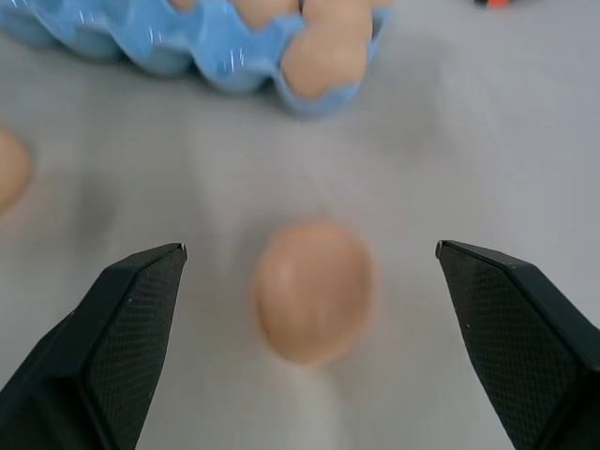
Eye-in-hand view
Q: So how far away from us is the point at [145, 53] in this picture? Roughly is fine.
A: Somewhere near 20 centimetres.
Q: What's the depth of the point at [328, 391] in this frame? Roughly is fine.
A: It's about 12 centimetres away.
Q: Check whether the distance from the camera to the point at [527, 382] is below 10 centimetres.
A: yes
Q: Let me know the depth of the point at [113, 313]. Roughly is fine.
A: I'd estimate 6 centimetres.
Q: From the camera, how far is the point at [33, 360]? Roughly is fine.
A: The point at [33, 360] sits about 6 centimetres away.
Q: Depth of the point at [90, 305] from the viewer? Roughly is fine.
A: Around 6 centimetres.
Q: How long would a straight line from the point at [33, 360] to the point at [145, 53] be? Roughly is fine.
A: 19 centimetres or so.
